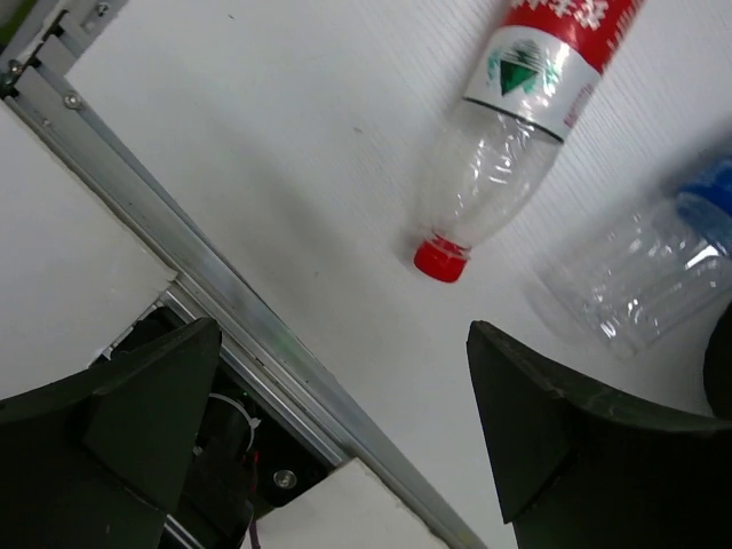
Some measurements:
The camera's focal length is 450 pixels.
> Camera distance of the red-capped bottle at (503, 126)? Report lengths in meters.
0.285
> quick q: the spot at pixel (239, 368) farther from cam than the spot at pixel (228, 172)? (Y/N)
Y.
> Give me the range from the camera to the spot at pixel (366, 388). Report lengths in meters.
0.356
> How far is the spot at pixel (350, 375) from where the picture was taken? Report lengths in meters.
0.354
